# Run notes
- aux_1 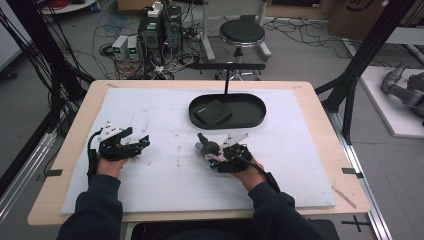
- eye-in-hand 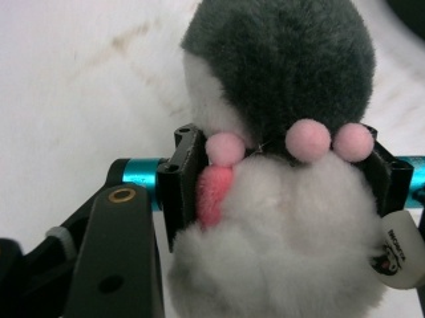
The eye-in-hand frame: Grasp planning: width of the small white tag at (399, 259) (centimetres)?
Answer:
about 1.4 centimetres
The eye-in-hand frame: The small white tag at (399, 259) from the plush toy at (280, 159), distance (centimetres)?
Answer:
about 4.2 centimetres
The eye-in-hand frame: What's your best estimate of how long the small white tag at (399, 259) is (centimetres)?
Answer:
about 1.9 centimetres
